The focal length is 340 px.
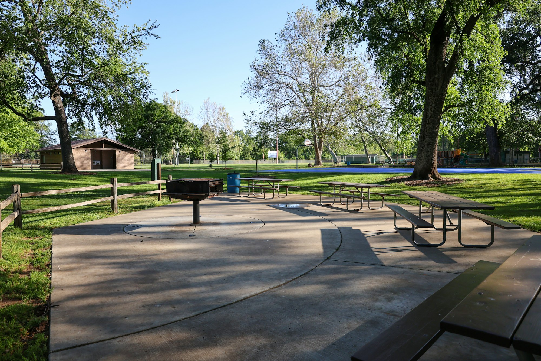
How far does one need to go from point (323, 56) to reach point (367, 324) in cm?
3791

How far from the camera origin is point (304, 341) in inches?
111

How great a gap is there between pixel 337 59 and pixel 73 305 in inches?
1457

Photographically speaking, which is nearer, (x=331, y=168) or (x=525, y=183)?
(x=525, y=183)

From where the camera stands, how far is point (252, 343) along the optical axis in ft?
9.21

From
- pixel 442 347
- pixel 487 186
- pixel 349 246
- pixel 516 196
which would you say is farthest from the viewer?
pixel 487 186

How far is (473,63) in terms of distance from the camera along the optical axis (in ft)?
72.0

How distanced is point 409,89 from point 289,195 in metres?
11.4

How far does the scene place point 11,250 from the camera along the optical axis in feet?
19.3

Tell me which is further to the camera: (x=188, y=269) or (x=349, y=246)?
(x=349, y=246)

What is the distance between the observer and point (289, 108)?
3828 centimetres

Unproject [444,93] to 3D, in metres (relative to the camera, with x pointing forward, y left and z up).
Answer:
(16.91, -8.63, 4.32)

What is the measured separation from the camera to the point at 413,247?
597cm

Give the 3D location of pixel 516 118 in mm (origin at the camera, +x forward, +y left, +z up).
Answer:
(36000, -25960, 6501)

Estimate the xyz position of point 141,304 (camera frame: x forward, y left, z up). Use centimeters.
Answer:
(362, 137, -131)

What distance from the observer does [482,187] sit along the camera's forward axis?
14.7m

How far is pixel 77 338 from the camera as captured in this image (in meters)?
2.92

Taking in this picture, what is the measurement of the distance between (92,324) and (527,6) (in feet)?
74.7

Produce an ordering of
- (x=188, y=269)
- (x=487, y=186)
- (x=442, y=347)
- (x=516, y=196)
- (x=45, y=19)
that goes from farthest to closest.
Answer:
(x=45, y=19) > (x=487, y=186) > (x=516, y=196) > (x=188, y=269) > (x=442, y=347)

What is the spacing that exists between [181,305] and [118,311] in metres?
0.61

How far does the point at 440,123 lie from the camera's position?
24797mm

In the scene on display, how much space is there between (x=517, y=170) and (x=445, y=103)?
9726 mm

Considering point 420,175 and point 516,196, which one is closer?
point 516,196
